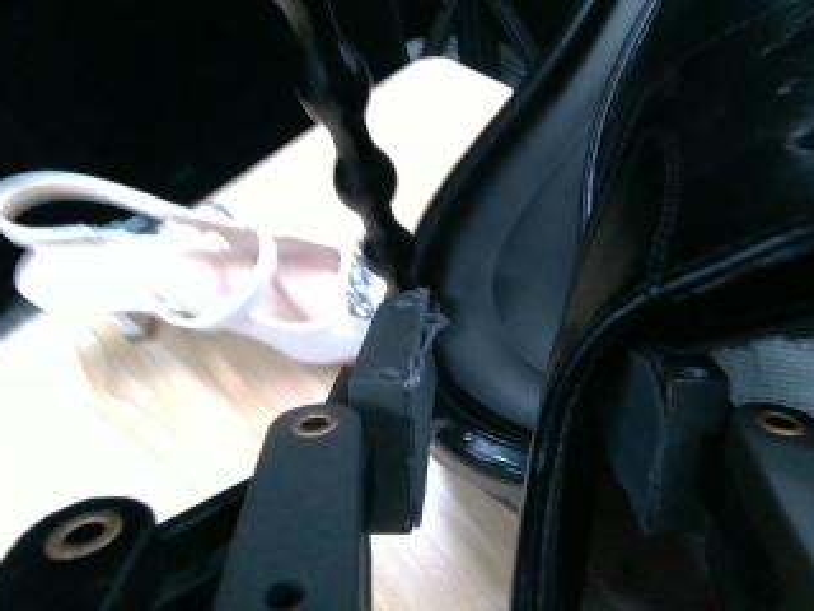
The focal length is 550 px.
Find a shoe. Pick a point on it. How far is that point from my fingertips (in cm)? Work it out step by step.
Where the fingertips would meet: at (512, 347), depth ≈ 11.2 cm
Shoe: at (207, 273), depth ≈ 29.8 cm
Ahead = object depth - fingertip depth = 29.8 - 11.2 = 18.6 cm
Right of the fingertips ≈ -15.0 cm
Down from the fingertips ≈ -2.6 cm
Total distance = √(ahead² + right² + down²) = √(18.6² + (-15.0)² + (-2.6)²) = 24.0 cm
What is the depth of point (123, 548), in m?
0.056
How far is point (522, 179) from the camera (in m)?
0.193
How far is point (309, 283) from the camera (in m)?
0.332
